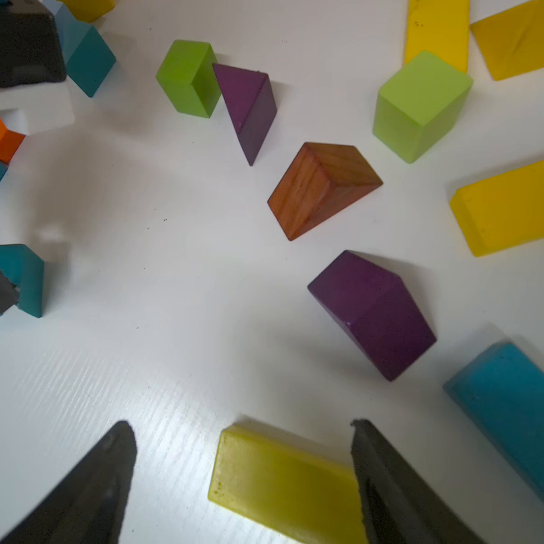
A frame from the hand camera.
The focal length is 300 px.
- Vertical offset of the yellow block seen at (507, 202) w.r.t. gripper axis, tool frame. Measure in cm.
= 5.1 up
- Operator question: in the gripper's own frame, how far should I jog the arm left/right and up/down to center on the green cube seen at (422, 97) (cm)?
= 8.7 right / 9.0 up
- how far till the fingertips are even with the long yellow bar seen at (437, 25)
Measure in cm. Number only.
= 14.8
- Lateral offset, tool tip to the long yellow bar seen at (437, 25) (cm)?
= 11.0 right
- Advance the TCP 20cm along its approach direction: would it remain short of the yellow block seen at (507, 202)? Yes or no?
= No.
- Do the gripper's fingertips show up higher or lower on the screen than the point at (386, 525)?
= Higher.
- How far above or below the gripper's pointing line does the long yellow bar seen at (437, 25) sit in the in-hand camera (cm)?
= 12.4 up
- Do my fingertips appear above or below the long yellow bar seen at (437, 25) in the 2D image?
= Below.
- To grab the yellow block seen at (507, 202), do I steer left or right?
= right
